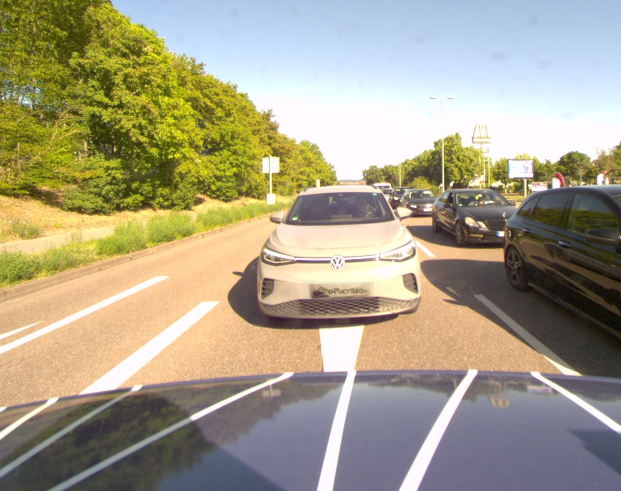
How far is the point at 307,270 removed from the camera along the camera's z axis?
371cm

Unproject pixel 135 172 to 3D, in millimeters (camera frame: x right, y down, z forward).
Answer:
(-8090, -3515, 17541)

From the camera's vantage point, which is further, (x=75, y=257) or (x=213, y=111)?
(x=213, y=111)

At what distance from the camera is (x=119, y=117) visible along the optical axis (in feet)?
46.1

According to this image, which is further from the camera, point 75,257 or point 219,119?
point 219,119

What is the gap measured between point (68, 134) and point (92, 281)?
1287 centimetres

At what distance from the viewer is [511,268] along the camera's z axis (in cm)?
512

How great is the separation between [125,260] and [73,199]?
7.93 meters

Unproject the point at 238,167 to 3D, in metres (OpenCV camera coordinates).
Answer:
(-5.73, -6.50, 29.80)

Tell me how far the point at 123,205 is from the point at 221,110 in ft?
45.3

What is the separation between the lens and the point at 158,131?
51.9 feet

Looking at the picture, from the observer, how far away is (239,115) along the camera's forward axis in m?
30.3

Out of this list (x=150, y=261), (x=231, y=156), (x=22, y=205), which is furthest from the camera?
(x=231, y=156)

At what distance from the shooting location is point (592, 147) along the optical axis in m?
34.2

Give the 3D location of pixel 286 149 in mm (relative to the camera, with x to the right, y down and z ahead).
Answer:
(-2739, -11900, 43419)

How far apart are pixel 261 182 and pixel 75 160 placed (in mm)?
24778

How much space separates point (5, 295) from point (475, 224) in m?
9.09

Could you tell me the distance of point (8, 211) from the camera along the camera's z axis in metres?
13.5

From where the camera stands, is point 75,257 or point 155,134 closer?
point 75,257

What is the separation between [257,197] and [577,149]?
56289 mm

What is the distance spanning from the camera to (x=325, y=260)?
12.6ft

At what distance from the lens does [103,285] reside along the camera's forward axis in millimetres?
7615

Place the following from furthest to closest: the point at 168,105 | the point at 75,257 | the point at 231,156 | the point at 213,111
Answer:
the point at 213,111 → the point at 231,156 → the point at 168,105 → the point at 75,257
